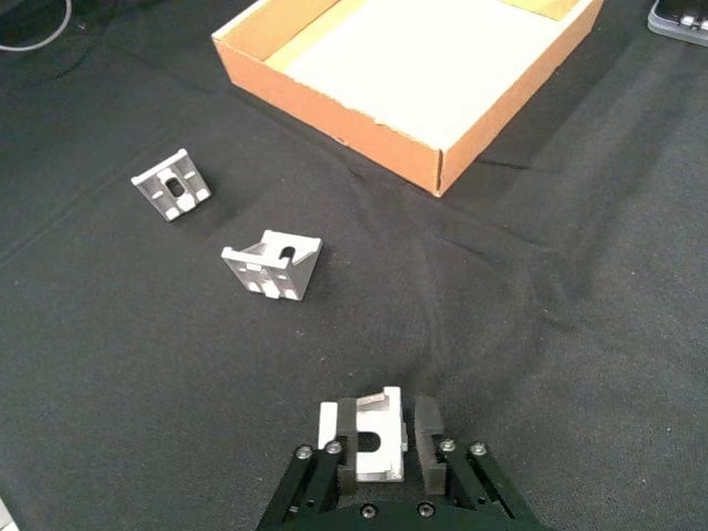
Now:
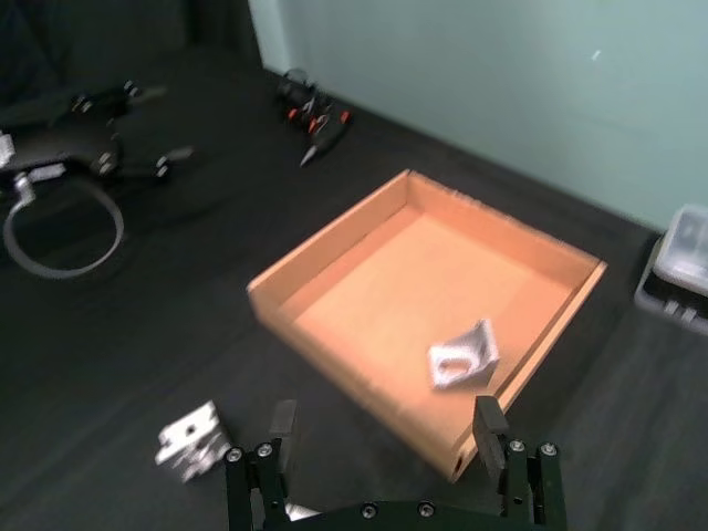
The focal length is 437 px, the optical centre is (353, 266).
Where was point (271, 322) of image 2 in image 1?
[244, 80]
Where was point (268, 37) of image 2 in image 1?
out of view
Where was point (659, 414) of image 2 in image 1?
[662, 126]
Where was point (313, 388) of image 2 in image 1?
[293, 136]
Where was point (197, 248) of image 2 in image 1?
[162, 28]
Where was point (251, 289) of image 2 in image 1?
[219, 39]
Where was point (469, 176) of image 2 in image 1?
out of view
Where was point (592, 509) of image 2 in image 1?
[580, 209]
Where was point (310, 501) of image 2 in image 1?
[293, 226]
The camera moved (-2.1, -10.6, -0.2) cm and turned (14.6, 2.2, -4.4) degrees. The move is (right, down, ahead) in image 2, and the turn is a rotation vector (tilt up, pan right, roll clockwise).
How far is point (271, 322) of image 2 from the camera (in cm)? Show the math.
Match in image 1: (244, 80)
Lens distortion: small
With the camera's turn undone = (244, 80) rotated by (-14.6, -2.2, 4.4) degrees = (244, 192)
Parallax in y = 192 - 322 = -130 px
Pixels from centre = 192 - 266 = -74 px
Depth = (focal length · move down - pixels from centre · move ahead) / parallax = (437 · (-10.6) - (-74) · (-0.2)) / (-130) = (-4632.2 - 14.8) / (-130) = -4647 / (-130) = 35.7 cm
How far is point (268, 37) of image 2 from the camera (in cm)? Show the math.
Match in image 1: out of view, so can't triangulate
Estimated depth ≈ 106.8 cm
